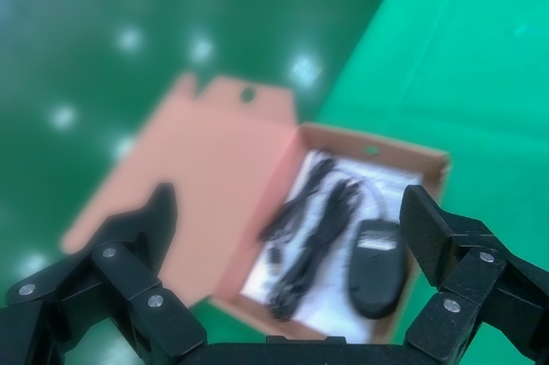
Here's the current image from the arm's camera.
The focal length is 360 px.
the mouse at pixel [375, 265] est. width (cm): 5.8
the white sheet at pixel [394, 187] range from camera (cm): 40.4
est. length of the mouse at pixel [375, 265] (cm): 10.0
